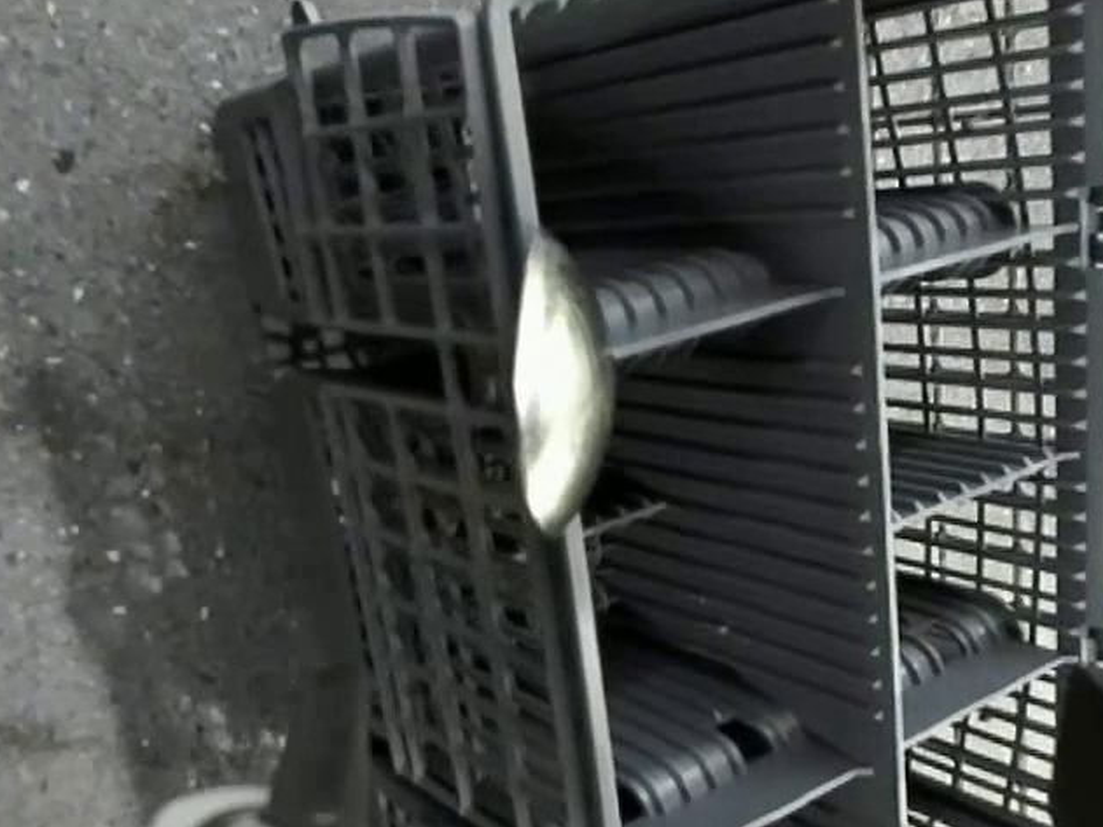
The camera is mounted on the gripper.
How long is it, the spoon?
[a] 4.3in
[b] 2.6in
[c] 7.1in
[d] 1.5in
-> d
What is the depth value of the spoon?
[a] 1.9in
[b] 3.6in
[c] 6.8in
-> c
